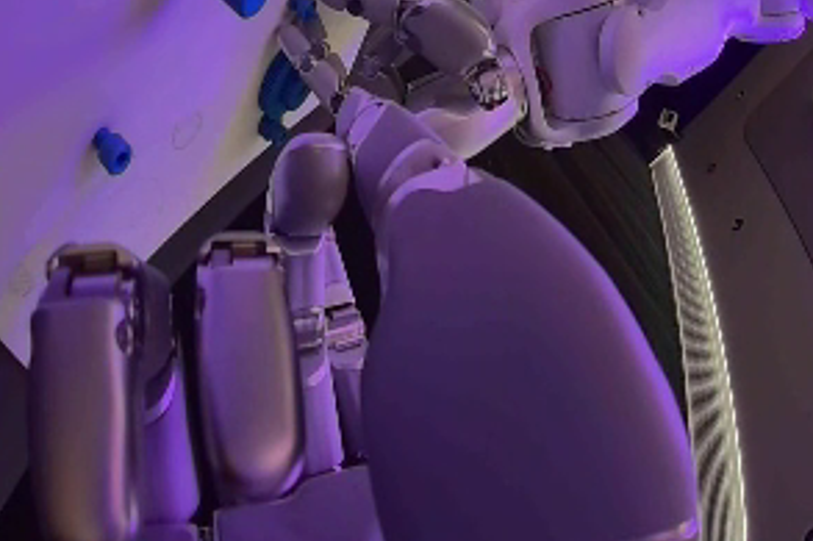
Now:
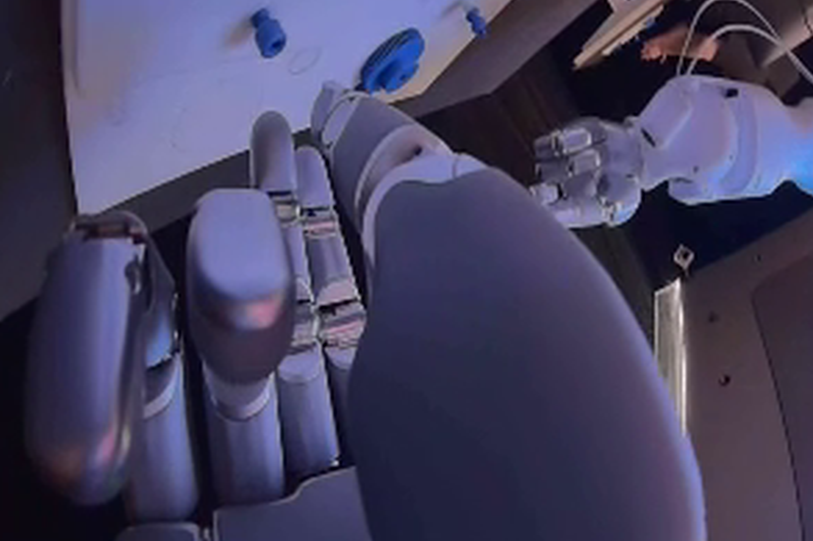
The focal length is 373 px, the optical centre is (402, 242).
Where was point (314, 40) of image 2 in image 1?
[180, 114]
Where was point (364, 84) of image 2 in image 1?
[269, 112]
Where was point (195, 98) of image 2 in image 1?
[85, 231]
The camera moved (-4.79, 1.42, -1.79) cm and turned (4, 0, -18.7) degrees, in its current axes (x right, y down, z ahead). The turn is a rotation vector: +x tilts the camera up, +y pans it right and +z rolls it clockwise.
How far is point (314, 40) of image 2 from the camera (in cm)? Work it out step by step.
In image 1: (180, 114)
Lens distortion: too large to triangulate
Depth by eye ~ 20.5 cm
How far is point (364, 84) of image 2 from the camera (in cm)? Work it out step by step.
In image 1: (269, 112)
Lens distortion: too large to triangulate
Depth by eye ~ 30.2 cm
